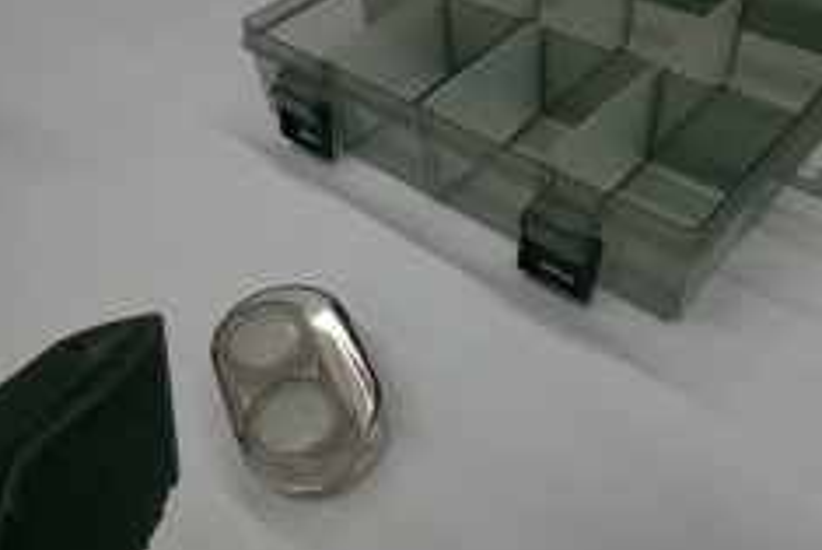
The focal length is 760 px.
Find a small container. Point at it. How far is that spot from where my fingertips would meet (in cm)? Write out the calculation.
Where the fingertips would meet: at (506, 341), depth ≈ 11.2 cm
Small container: at (295, 376), depth ≈ 21.0 cm
Forward = object depth - fingertip depth = 21.0 - 11.2 = 9.8 cm
Right of the fingertips ≈ -5.0 cm
Down from the fingertips ≈ 1.5 cm
Total distance = sqrt(forward^2 + right^2 + down^2) = sqrt(9.8^2 + (-5.0)^2 + 1.5^2) = 11.1 cm
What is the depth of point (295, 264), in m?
0.26
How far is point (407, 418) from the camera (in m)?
0.22
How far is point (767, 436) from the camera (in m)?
0.21
